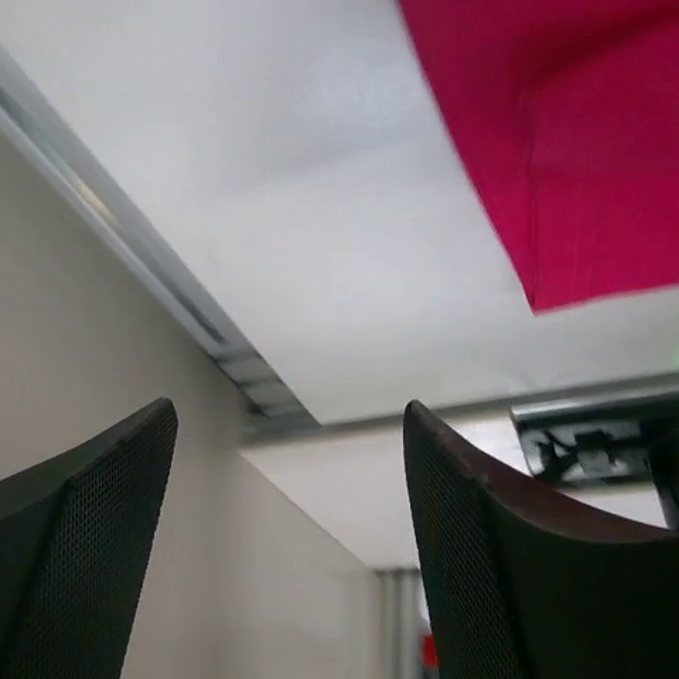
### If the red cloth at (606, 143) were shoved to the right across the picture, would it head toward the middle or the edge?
the edge

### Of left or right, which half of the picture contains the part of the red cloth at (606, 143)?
right

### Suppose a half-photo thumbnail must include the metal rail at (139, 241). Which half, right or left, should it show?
left

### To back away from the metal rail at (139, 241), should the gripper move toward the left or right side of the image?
right

